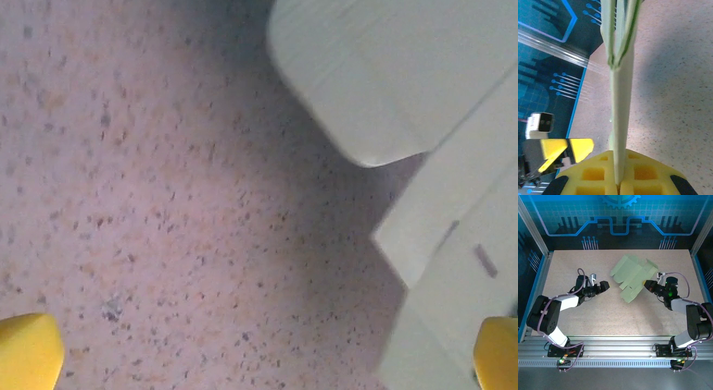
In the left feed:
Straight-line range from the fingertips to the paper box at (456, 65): 15.5 centimeters.
